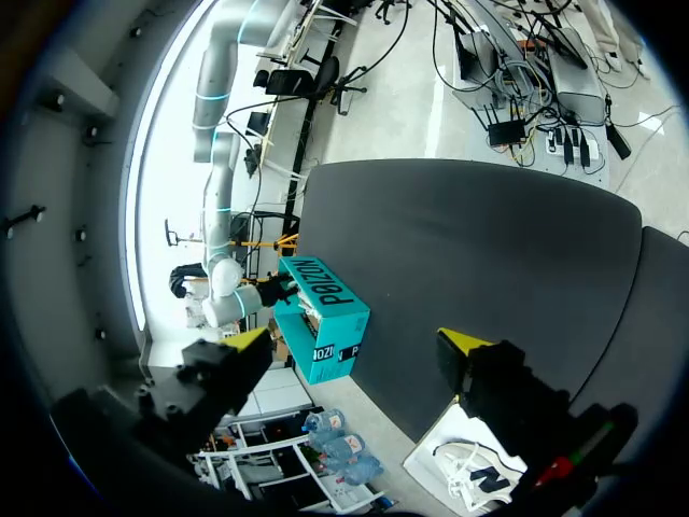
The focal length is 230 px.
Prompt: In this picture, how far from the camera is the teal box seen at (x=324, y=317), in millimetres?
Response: 550 mm

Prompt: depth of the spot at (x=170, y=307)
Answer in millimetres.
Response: 2643 mm

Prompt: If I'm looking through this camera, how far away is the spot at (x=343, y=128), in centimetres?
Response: 227.0 cm

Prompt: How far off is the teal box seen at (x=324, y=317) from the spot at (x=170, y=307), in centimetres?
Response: 350.7 cm

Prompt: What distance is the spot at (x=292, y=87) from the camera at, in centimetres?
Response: 191.4 cm

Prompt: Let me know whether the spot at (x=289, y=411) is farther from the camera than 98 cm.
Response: yes

